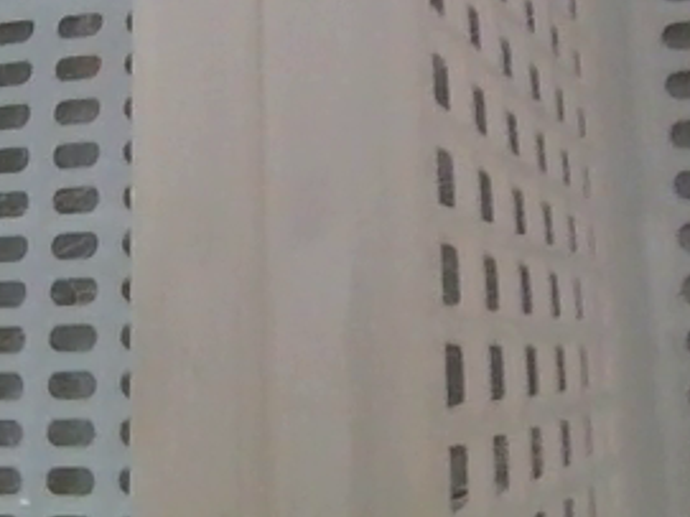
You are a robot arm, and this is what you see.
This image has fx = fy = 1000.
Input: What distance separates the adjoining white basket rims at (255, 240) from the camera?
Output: ~0.094 m
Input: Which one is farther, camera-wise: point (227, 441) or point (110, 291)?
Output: point (110, 291)
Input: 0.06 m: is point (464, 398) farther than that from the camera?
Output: yes
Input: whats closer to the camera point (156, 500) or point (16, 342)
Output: point (156, 500)
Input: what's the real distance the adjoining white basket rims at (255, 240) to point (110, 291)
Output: ~0.115 m
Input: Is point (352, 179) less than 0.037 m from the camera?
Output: no
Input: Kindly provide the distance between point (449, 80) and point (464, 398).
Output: ~0.033 m
